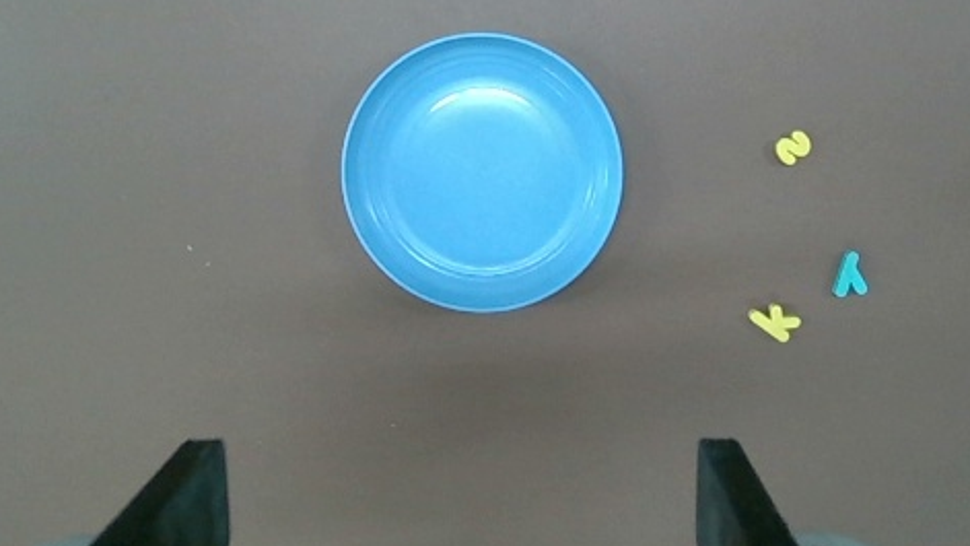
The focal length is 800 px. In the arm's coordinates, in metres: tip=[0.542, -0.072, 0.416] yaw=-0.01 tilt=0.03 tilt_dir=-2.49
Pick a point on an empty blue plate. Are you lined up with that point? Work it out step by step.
Empty blue plate: pixel (482, 172)
Going straight down, the gripper lands at: (516, 179)
Gap right in the image ≈ -0.025 m
Gap up in the image ≈ 0.005 m
Image right, in the arm's axes = (cos(yaw), sin(yaw)) = (cos(-0.01), sin(-0.01)) = (1.000, -0.010)
Image up, in the arm's axes = (-sin(yaw), cos(yaw)) = (0.010, 1.000)
Move = gap right × image right + gap up × image up = -0.025 × (1.000, -0.010) + 0.005 × (0.010, 1.000) = (-0.025, 0.005) m
Goal = tip + move = (0.542, -0.072) + (-0.025, 0.005) = (0.517, -0.067) m
Length of the move = √((-0.025)² + 0.005²) = 0.025 m
Lined up (within 0.02 m)? 0.025 ≥ 0.02, so no
